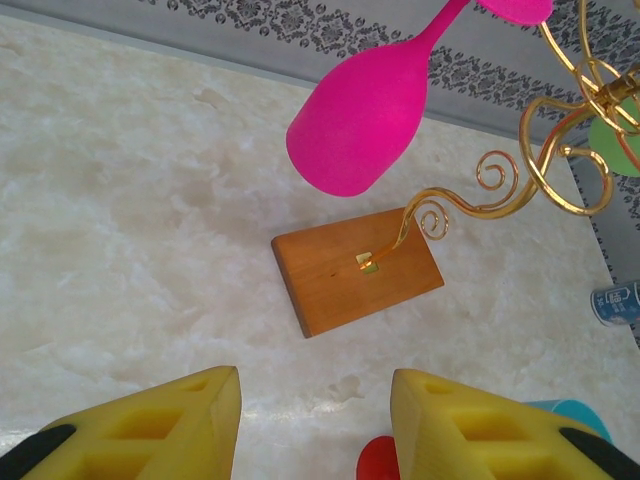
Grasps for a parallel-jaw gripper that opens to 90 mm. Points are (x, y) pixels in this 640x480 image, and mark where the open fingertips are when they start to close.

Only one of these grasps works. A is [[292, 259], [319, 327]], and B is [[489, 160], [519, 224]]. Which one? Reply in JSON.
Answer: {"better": "B", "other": "too_narrow"}

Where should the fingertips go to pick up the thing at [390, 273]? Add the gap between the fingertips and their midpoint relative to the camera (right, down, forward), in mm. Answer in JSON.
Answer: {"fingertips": [[486, 159], [521, 224]], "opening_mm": 60, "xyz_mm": [153, -42, 314]}

